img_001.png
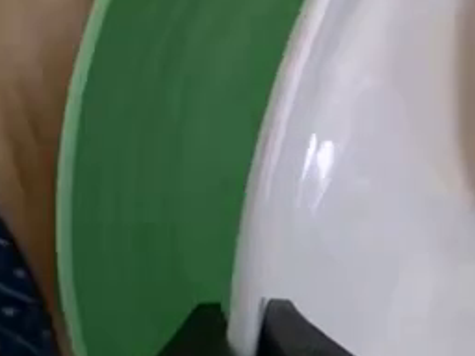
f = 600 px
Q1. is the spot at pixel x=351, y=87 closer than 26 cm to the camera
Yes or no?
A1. Yes

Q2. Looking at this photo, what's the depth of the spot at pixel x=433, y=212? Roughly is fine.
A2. Around 14 cm.

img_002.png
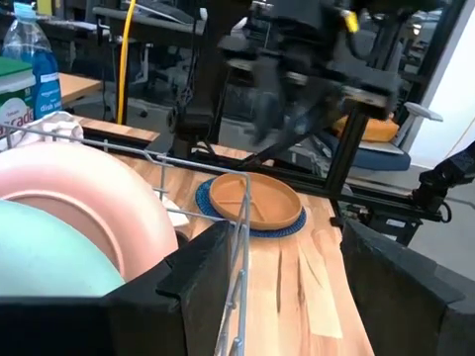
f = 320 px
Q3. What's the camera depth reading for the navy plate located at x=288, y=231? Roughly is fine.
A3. 58 cm or so.

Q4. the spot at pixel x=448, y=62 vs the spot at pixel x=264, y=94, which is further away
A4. The spot at pixel x=448, y=62 is more distant.

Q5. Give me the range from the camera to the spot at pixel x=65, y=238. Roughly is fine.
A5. 18 cm or so.

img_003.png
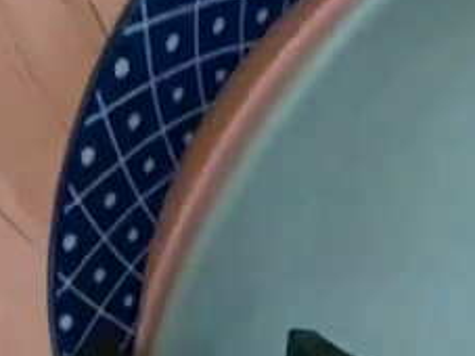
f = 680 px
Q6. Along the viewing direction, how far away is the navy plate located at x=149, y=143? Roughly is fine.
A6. 12 cm.

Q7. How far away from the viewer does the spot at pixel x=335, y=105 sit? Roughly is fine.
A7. Roughly 11 cm.

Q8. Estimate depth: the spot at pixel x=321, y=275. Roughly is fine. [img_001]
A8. The spot at pixel x=321, y=275 sits about 12 cm away.

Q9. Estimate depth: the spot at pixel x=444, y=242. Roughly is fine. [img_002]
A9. Somewhere near 209 cm.

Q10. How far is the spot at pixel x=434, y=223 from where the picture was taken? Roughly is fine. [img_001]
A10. Looks like 14 cm.

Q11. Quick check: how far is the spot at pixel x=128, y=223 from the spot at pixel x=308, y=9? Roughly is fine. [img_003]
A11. Just about 5 cm.

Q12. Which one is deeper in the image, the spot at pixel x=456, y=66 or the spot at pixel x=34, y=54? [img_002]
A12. The spot at pixel x=456, y=66 is the farther one.

